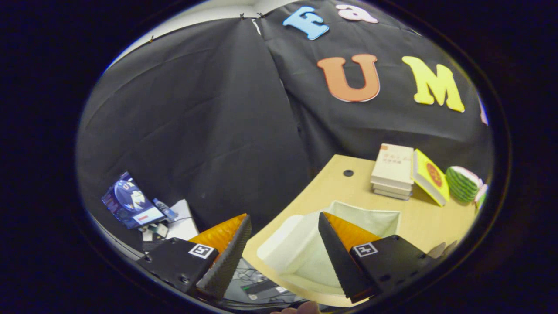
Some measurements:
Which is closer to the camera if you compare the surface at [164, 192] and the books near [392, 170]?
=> books near [392, 170]
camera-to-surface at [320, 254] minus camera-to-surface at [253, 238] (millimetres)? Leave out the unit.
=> -126
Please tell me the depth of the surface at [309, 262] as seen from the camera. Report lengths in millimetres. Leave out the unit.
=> 328
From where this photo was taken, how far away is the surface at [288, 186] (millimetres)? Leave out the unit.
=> 1113
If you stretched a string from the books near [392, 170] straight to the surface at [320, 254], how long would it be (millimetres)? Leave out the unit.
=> 436
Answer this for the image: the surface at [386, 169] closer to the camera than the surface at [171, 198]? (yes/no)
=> yes
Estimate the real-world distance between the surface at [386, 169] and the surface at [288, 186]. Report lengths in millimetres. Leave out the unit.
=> 774
